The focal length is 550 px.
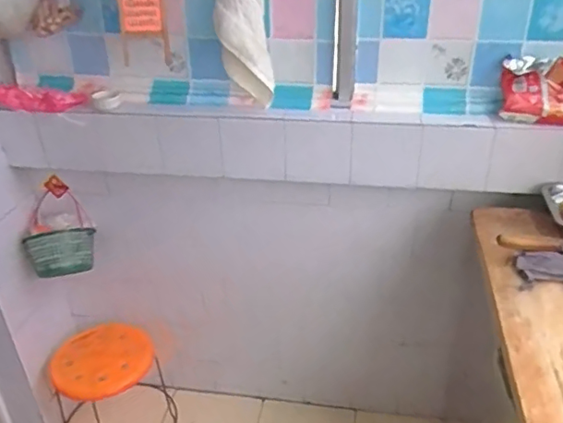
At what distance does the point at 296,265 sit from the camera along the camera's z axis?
1.599 m

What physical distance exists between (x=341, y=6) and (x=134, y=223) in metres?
0.808

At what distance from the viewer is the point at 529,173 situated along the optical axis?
118.5cm

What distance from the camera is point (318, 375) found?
5.628 ft

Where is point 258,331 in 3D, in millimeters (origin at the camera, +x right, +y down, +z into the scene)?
(-71, 377, 1722)

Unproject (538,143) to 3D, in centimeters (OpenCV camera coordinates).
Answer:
(53.9, -14.2, 115.5)

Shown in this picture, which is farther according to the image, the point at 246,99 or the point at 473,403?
the point at 473,403

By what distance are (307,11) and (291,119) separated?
23.9cm

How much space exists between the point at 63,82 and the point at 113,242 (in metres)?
0.463

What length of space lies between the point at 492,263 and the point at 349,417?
34.94 inches

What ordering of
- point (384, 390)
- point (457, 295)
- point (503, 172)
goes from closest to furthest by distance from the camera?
point (503, 172)
point (457, 295)
point (384, 390)

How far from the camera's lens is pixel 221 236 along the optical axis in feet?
5.125

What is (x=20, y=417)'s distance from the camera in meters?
1.619

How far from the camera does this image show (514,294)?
931mm

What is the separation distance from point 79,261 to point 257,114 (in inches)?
24.08

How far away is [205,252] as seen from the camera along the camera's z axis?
1.609 meters

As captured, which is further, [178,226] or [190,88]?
[178,226]

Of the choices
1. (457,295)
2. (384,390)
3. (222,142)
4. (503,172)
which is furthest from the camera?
(384,390)

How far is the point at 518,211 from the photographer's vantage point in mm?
1137

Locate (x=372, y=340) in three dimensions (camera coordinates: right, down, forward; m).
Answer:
(0.272, 0.385, 1.627)

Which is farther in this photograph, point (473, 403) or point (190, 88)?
point (473, 403)

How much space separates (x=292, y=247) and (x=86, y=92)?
2.169ft

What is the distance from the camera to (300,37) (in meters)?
1.274
